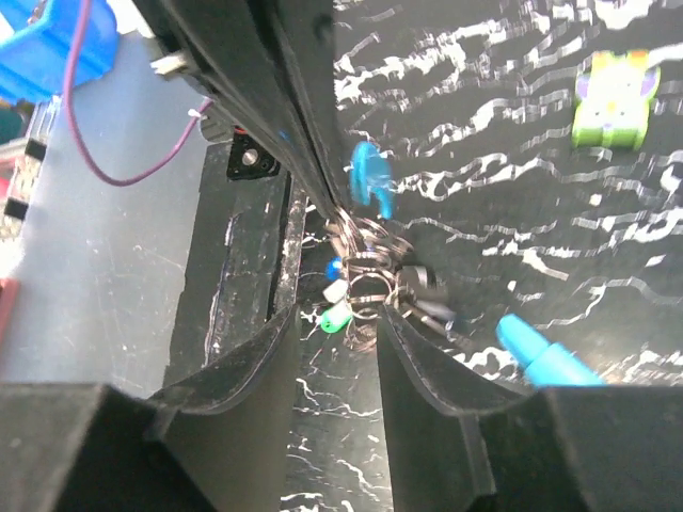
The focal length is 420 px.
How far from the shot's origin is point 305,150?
16.6 centimetres

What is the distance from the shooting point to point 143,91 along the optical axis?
0.632 meters

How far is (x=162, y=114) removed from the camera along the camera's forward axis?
592 mm

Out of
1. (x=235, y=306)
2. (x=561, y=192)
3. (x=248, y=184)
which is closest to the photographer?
(x=561, y=192)

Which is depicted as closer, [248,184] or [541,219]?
[541,219]

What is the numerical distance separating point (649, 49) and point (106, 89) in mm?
735

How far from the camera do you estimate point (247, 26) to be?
0.127 m

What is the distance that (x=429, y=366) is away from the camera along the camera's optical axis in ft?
0.293

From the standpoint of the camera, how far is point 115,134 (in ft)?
2.062

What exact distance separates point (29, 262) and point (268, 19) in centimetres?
67.4

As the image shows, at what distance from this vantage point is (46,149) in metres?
0.708

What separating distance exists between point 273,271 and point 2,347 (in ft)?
1.508

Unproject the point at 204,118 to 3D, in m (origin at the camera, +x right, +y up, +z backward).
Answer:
(-0.180, 0.184, -0.544)

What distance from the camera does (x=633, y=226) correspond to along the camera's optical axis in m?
0.302

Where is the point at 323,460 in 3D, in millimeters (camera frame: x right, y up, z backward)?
(-15, -167, -348)

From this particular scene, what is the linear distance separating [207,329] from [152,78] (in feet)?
1.394

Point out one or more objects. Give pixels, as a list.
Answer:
- green-headed key [337,316]

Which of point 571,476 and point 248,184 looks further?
point 248,184
